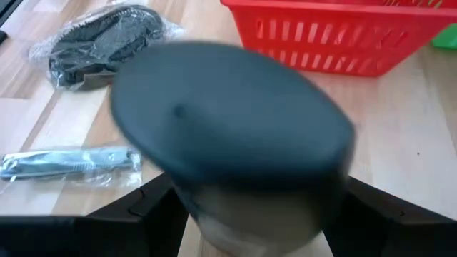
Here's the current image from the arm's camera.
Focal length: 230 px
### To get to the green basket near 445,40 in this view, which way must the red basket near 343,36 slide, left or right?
right

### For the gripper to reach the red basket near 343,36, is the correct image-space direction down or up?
up

